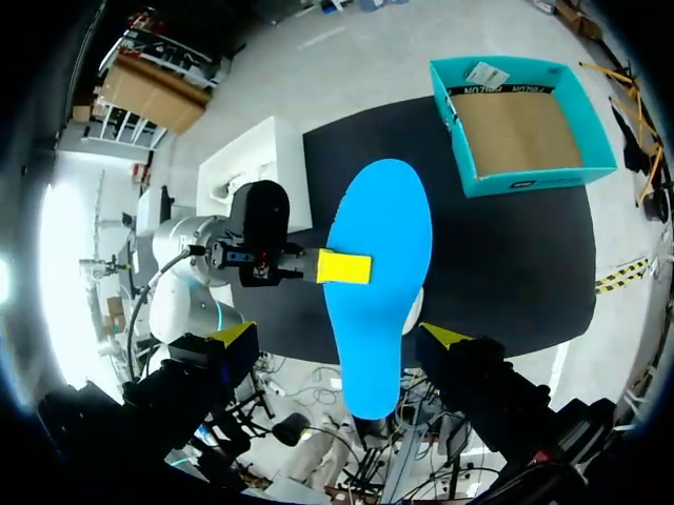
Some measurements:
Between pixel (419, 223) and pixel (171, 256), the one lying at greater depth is pixel (171, 256).
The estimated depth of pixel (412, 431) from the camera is 831 mm.
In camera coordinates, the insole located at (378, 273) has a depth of 173 mm.
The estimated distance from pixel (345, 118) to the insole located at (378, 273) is 560 mm.
